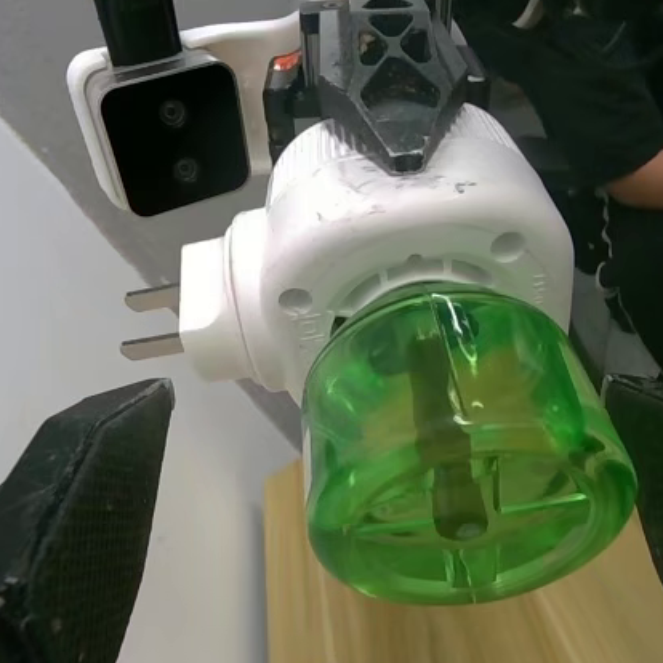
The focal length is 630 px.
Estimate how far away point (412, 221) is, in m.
0.092
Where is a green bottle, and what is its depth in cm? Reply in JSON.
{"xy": [471, 471], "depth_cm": 7.8}
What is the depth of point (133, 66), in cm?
15.9
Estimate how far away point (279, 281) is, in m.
0.098
